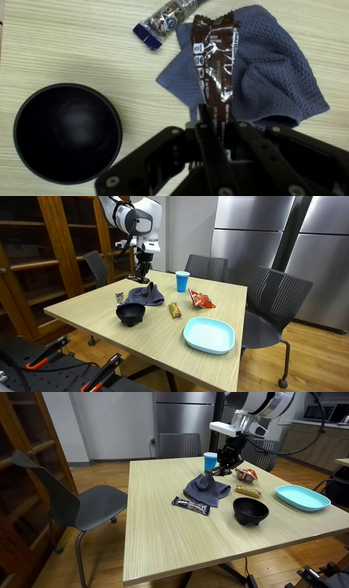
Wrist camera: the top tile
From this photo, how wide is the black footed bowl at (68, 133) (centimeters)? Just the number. 12.3
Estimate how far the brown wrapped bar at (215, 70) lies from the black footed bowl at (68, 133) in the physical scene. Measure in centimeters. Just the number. 23.9
